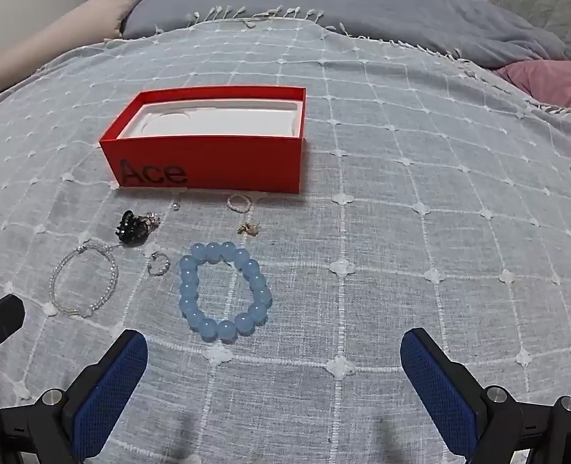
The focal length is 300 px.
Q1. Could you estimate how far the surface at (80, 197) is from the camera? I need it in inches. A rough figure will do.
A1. roughly 10 inches

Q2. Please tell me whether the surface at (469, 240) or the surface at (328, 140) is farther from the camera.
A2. the surface at (328, 140)

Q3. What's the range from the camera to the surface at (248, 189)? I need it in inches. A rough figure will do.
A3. roughly 10 inches

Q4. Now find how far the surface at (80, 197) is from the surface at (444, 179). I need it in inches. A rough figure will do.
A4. roughly 15 inches

